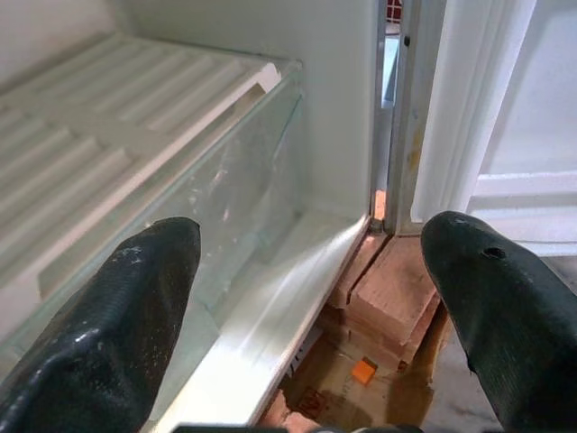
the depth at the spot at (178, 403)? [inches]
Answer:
Approx. 14.6 inches
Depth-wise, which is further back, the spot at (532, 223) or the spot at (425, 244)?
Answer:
The spot at (532, 223)
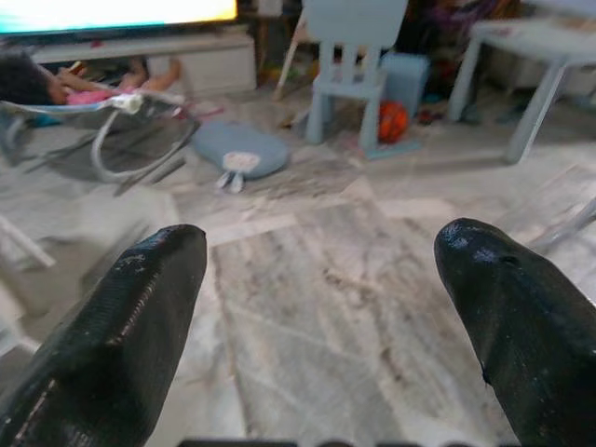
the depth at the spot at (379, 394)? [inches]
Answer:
Approx. 34.7 inches
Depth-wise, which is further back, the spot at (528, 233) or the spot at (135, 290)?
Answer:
The spot at (528, 233)
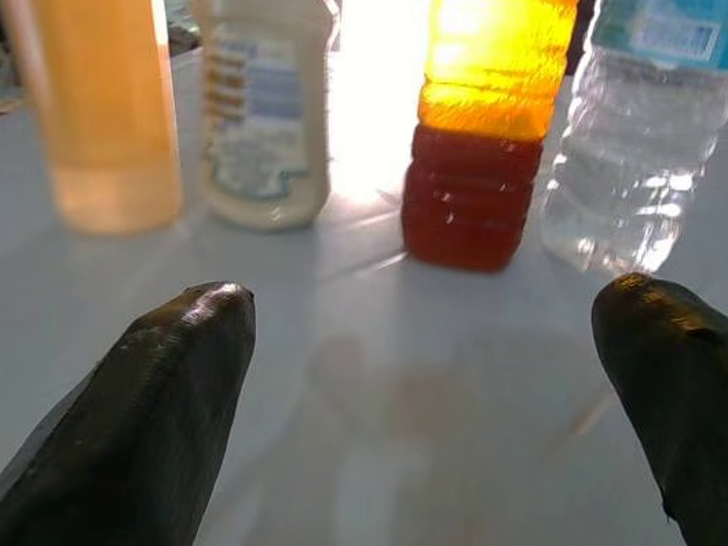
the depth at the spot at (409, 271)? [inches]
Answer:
Approx. 9.8 inches
